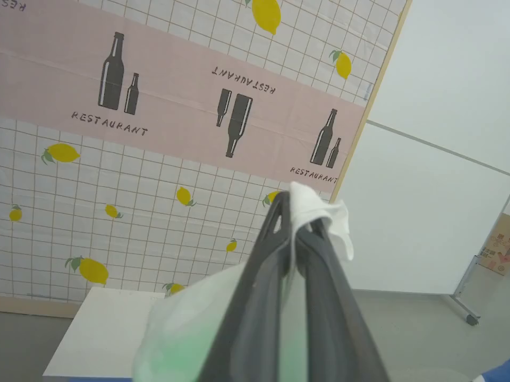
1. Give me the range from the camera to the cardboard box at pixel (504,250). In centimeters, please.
203.8 centimeters
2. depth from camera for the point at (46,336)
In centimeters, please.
79.6 centimeters
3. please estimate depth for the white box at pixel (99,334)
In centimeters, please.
69.5 centimeters
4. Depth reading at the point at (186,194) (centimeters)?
76.2 centimeters
